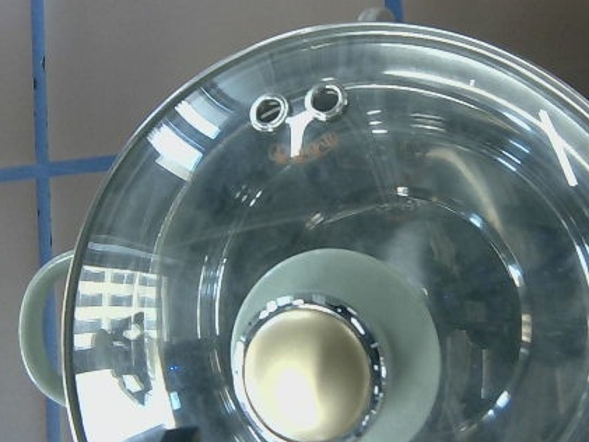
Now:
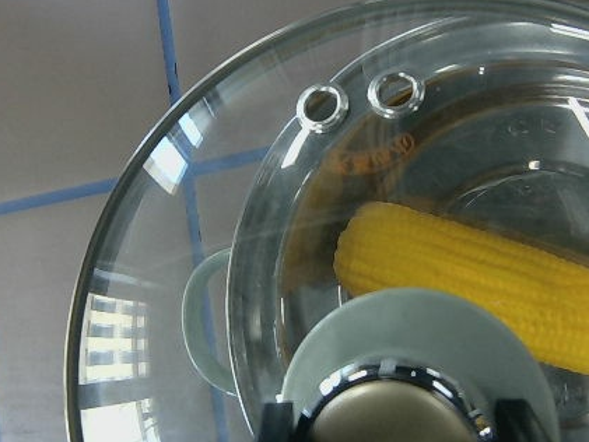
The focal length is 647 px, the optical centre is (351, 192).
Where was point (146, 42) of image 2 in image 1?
[14, 31]
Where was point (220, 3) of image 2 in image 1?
[100, 0]
